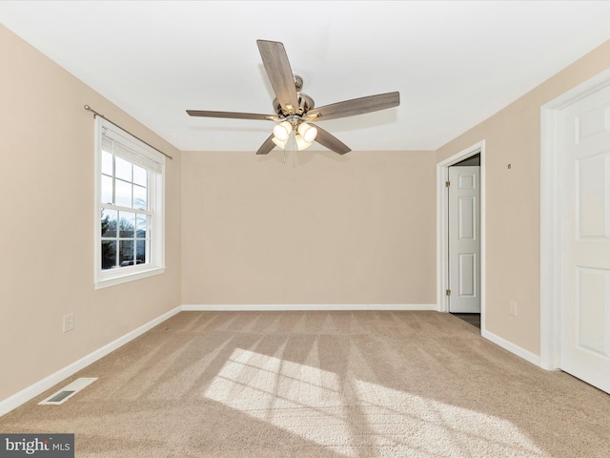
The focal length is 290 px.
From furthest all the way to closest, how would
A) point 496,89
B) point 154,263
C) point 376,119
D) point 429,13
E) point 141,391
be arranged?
point 154,263, point 376,119, point 496,89, point 141,391, point 429,13

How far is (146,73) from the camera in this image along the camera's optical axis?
225cm

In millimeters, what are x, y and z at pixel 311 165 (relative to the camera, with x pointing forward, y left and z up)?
(4293, -92, 944)

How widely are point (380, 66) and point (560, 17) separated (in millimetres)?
1029

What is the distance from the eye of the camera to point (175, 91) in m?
2.50

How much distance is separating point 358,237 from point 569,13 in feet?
9.99

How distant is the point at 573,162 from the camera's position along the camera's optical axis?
224 cm

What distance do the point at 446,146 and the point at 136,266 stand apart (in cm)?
424

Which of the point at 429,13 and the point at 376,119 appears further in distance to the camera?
the point at 376,119

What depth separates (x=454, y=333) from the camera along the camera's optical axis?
3.24m

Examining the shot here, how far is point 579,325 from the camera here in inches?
86.6

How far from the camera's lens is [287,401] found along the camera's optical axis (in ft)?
6.27

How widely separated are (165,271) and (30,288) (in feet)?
6.19

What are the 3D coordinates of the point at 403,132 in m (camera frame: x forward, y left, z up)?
(3.52, -1.20, 1.18)

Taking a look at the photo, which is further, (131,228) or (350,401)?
(131,228)

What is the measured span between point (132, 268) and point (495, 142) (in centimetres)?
412

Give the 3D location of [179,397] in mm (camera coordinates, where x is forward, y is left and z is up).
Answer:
(1944, 846, -1135)

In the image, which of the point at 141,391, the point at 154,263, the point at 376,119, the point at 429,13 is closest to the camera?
the point at 429,13

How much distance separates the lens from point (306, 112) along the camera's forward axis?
6.50ft

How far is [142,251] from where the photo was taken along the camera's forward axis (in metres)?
3.52

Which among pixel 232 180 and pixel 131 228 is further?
pixel 232 180

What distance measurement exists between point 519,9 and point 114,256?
3.73 meters

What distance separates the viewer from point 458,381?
2.16 meters
